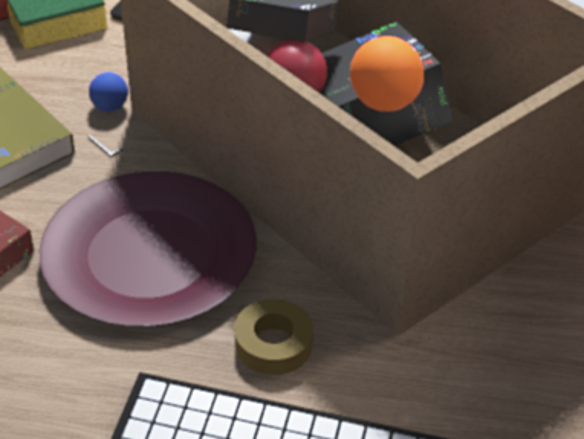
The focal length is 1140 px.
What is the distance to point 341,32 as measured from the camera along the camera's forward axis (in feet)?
4.019

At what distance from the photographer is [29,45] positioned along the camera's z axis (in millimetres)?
1201

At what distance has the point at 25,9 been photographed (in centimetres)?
119.6

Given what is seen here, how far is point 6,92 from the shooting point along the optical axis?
110.9 centimetres

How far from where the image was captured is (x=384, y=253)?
0.886 m

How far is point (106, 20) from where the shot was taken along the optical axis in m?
1.226

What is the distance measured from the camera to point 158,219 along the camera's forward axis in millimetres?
1012

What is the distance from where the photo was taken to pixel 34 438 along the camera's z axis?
2.774 feet
